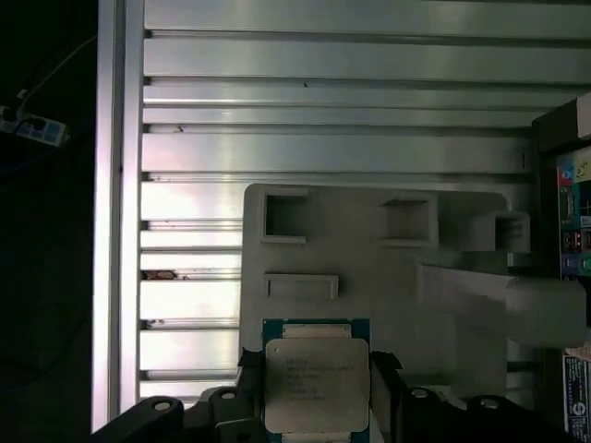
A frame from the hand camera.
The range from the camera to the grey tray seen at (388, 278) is 29.4 centimeters.
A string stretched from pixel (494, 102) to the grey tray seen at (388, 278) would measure 17.7 centimeters.
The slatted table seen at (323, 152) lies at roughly 30.2 centimeters from the camera.
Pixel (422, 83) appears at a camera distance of 31.0 centimeters.
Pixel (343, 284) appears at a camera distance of 29.2 centimeters.
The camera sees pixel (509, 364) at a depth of 30.2 centimeters.
